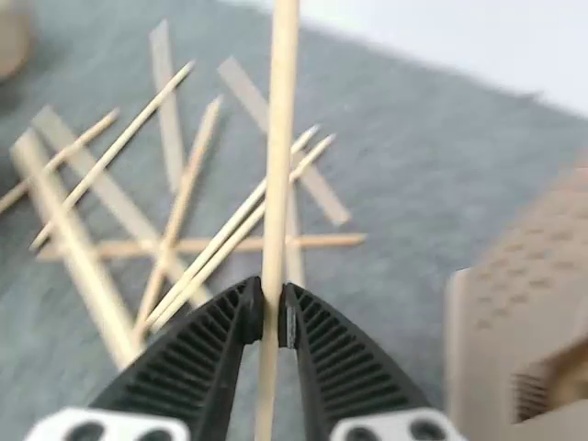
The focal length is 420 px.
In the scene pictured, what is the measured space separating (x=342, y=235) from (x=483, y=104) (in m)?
0.211

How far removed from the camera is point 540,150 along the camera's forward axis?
353 mm

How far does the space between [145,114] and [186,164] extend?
0.197 ft

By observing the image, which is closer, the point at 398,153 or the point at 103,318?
the point at 103,318

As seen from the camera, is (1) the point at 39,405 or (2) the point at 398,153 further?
(2) the point at 398,153

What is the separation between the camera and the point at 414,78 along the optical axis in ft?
1.274

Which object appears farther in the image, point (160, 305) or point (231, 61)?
point (231, 61)

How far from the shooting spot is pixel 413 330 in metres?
0.239

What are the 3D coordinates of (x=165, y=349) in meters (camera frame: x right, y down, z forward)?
(-0.028, 0.030, 0.093)

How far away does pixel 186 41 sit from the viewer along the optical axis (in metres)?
0.381

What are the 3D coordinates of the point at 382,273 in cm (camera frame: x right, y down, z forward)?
(5.7, 3.5, 25.9)

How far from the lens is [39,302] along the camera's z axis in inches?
8.80

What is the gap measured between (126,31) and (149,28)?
21 mm

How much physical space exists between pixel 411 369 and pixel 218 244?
13.1 centimetres

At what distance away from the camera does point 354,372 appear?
9.0cm

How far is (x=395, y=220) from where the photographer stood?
0.939 feet

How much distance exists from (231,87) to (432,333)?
0.245 meters

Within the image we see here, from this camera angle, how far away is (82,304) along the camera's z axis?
0.226m

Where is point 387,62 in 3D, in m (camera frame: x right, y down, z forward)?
(0.092, -0.147, 0.398)

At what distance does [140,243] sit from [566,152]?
1.144 ft

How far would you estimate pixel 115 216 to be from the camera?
263mm
